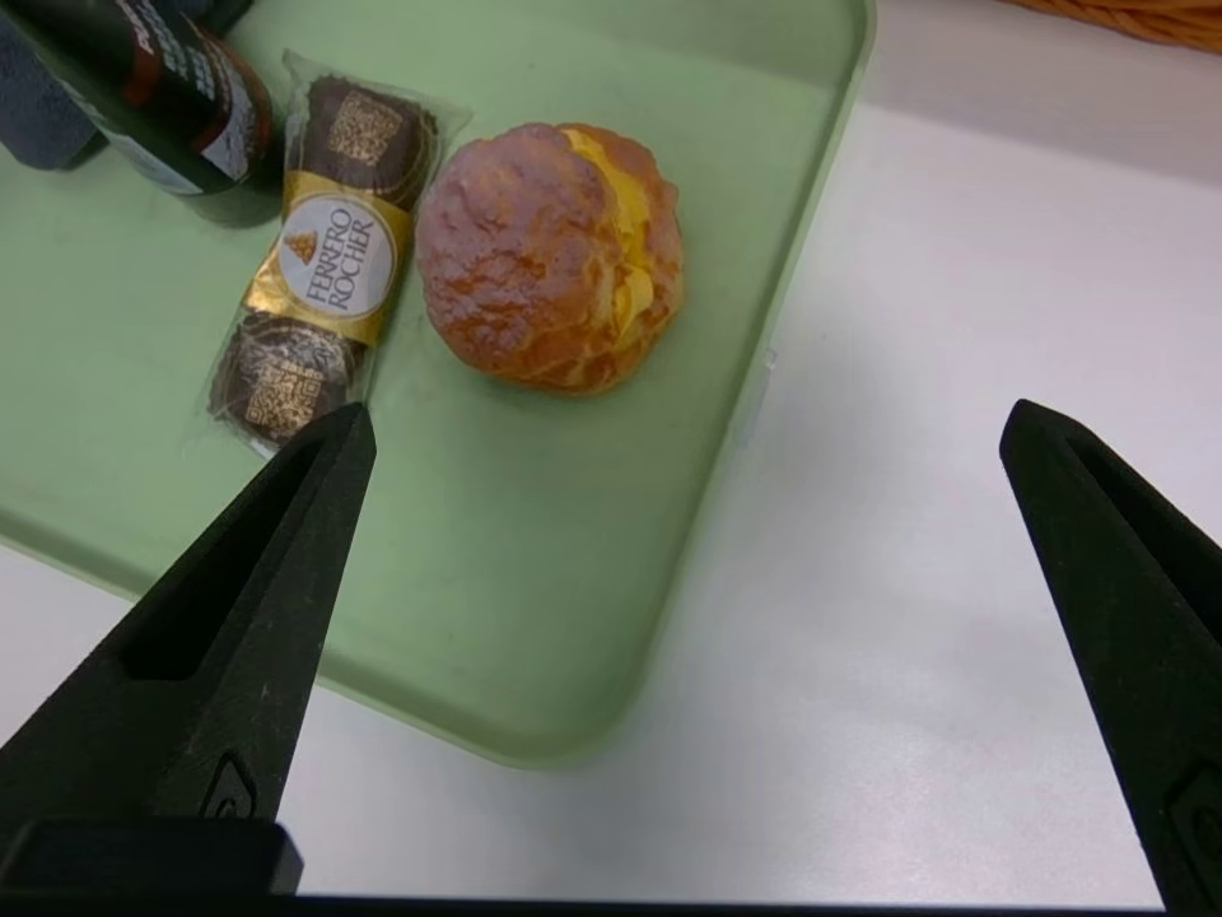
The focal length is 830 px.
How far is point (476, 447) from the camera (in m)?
0.260
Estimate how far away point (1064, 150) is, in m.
0.249
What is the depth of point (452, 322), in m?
0.220
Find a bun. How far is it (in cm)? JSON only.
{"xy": [542, 256], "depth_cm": 20.5}
